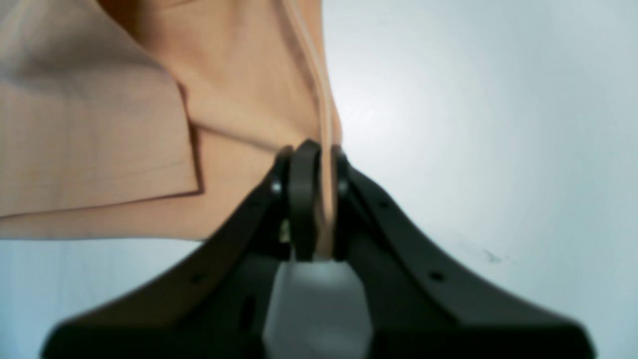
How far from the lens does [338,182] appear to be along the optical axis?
0.091 metres

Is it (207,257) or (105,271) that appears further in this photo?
(105,271)

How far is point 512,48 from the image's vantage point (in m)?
0.117

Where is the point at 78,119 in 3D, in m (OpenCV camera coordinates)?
(-0.116, -0.029, 0.130)

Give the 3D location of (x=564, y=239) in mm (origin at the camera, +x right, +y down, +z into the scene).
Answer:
(106, 25, 117)

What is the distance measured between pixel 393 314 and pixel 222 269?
1.69 inches

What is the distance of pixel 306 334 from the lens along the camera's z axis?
0.431 feet

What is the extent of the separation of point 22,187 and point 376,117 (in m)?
0.174

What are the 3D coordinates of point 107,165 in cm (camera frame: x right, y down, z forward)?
(-10.0, -0.7, 12.8)

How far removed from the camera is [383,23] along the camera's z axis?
0.121m

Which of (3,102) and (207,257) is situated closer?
(207,257)

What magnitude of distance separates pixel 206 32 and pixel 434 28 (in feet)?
0.338

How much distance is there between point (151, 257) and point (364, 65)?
136mm

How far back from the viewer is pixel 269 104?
12.3 cm

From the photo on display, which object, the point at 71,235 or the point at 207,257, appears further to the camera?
the point at 71,235

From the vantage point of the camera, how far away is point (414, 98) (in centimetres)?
12.1

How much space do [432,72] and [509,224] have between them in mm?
75

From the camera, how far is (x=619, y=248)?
11.4 cm

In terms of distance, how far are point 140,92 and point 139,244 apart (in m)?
0.072

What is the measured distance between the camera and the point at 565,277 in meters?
0.117

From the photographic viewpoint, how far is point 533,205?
11.7 centimetres
